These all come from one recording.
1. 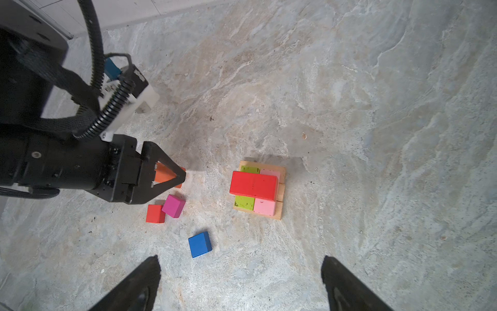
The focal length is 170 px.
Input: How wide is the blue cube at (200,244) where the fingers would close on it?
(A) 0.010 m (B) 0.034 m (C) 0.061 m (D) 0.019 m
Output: (B) 0.034 m
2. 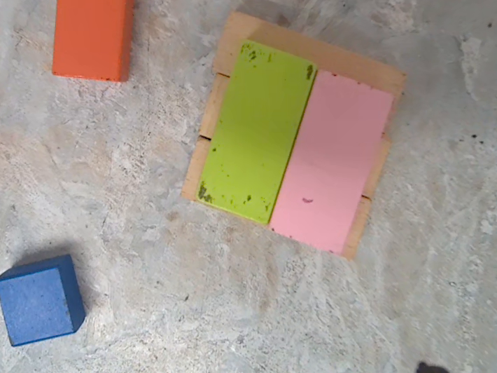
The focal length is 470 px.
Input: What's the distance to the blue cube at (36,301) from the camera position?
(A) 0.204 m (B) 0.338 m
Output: (A) 0.204 m
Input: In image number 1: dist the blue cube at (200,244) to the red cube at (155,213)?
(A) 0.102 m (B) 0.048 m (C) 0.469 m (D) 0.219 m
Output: (A) 0.102 m
